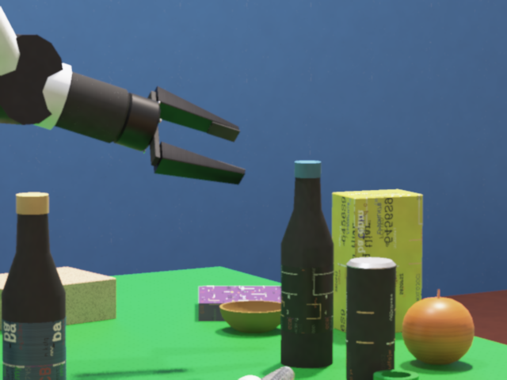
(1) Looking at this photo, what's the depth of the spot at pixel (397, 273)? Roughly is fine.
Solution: 211 cm
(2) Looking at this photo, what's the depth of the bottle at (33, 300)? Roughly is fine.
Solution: 156 cm
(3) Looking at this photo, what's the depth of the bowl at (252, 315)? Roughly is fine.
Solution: 208 cm
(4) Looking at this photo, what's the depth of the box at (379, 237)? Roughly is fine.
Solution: 209 cm
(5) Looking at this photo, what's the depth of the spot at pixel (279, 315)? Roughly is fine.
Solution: 210 cm
